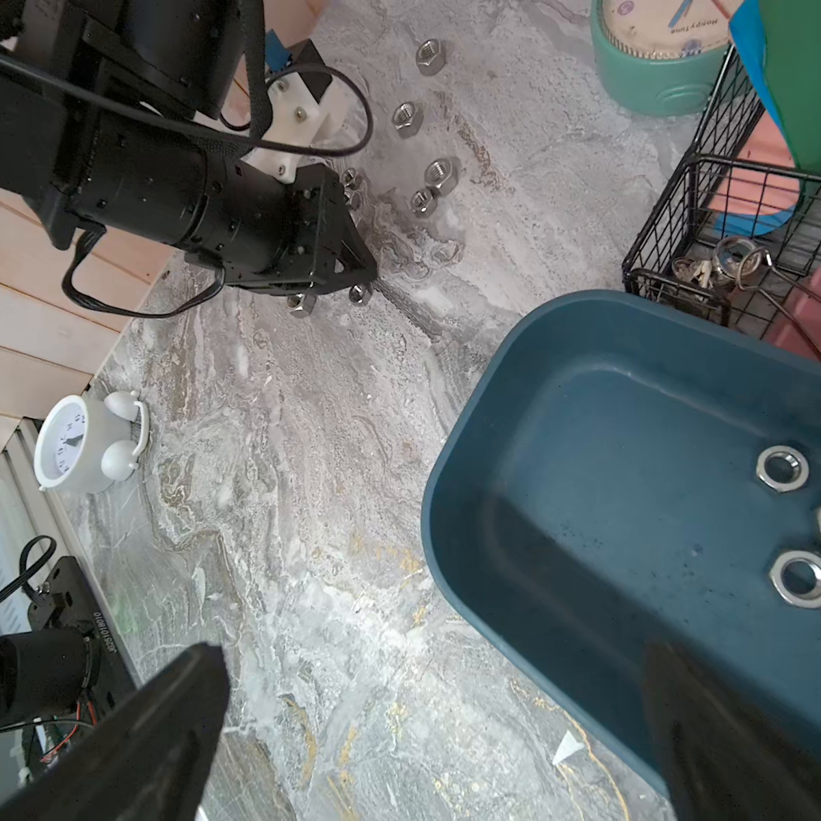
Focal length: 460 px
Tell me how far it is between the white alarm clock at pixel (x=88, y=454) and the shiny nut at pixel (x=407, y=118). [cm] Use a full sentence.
Between the white alarm clock at pixel (x=88, y=454) and the shiny nut at pixel (x=407, y=118), the distance is 41.1 cm.
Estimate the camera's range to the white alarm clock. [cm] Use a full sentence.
From the viewpoint of this photo, the white alarm clock is 43.1 cm away.
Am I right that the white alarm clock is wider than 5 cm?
yes
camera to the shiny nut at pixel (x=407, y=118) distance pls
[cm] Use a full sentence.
The range from the camera to the shiny nut at pixel (x=407, y=118) is 40.4 cm.
